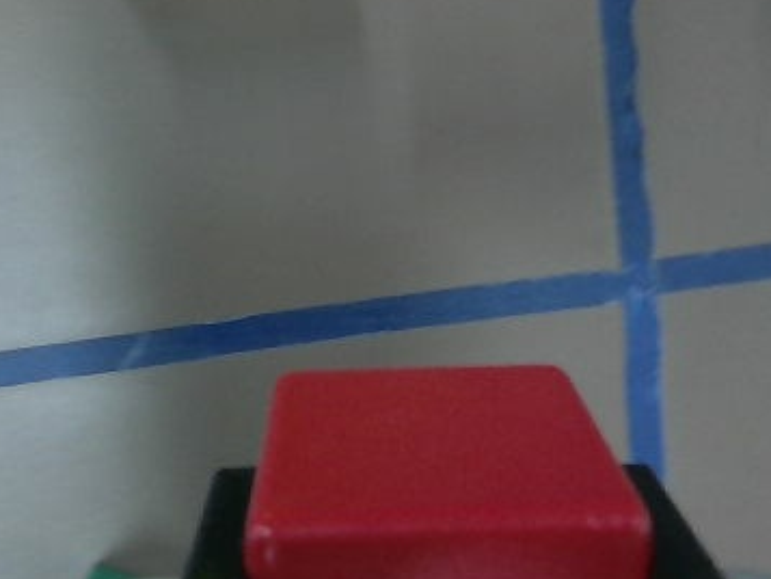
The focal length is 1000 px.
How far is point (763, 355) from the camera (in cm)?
27.7
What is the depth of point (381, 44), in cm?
26.5
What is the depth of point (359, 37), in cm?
26.5
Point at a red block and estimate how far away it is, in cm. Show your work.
Position in the image: (448, 526)
Edge pixels: (249, 521), (648, 521)
Span in pixels = 648 − 249 = 399 px
Physical span ≈ 4.8 cm
Distance from the camera = focal length × physical span / span in pixels = 1000 × 4.8 / 399 = 12.0 cm
